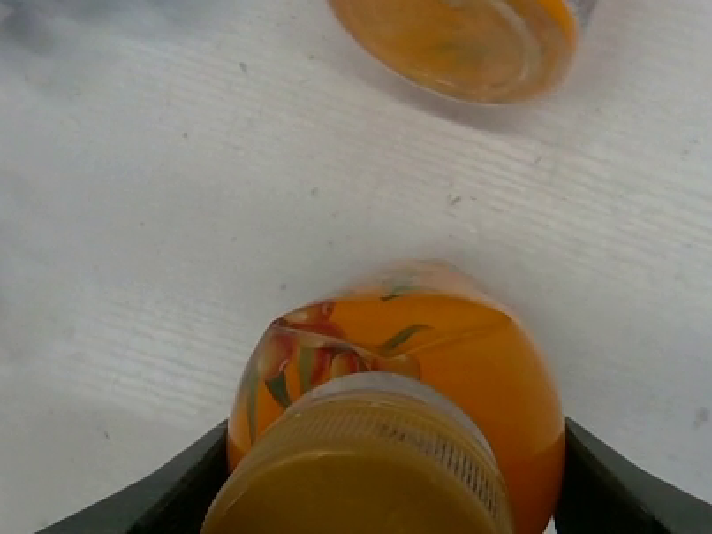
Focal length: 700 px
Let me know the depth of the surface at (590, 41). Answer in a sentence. The estimated depth of the surface at (590, 41) from the camera is 20.7 cm.
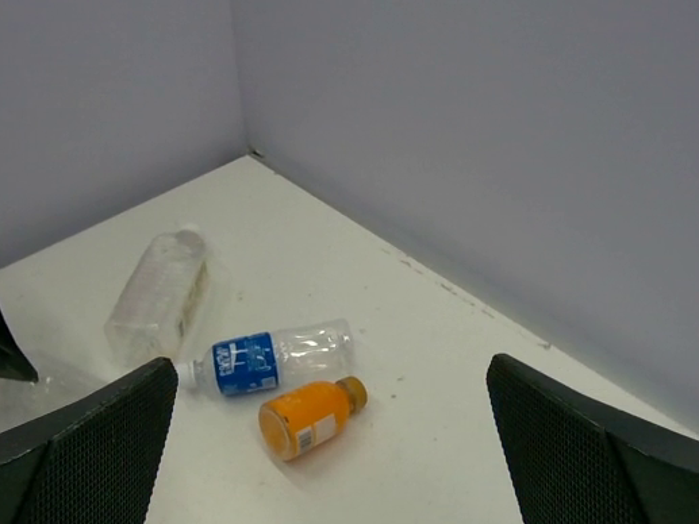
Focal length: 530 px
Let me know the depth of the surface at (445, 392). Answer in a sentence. The estimated depth of the surface at (445, 392) from the camera is 63.5 cm.
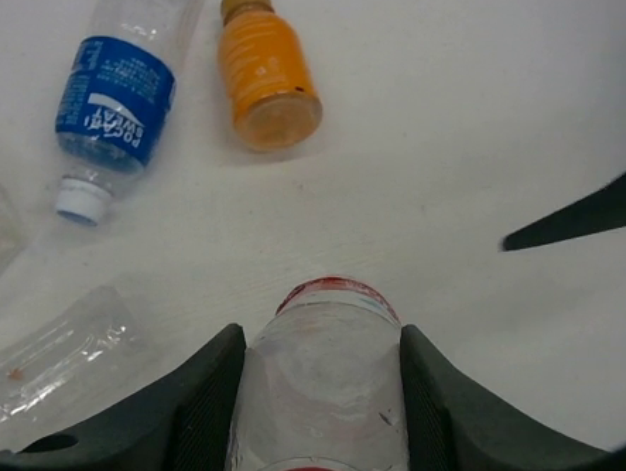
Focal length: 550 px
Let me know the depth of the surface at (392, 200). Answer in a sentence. The estimated depth of the surface at (392, 200) from the camera is 44.2 cm.
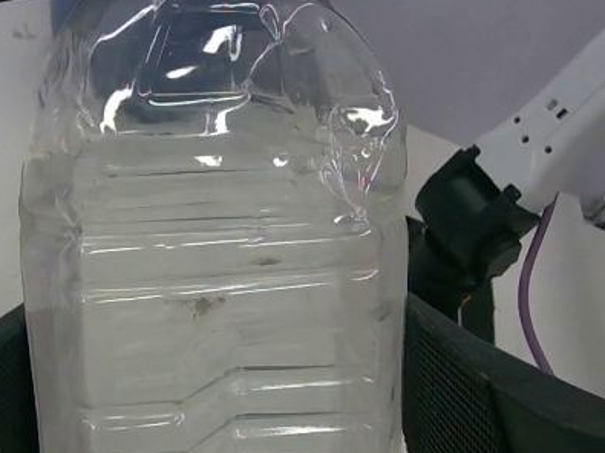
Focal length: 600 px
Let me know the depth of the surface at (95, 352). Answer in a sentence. The estimated depth of the surface at (95, 352) from the camera is 11.5 cm.
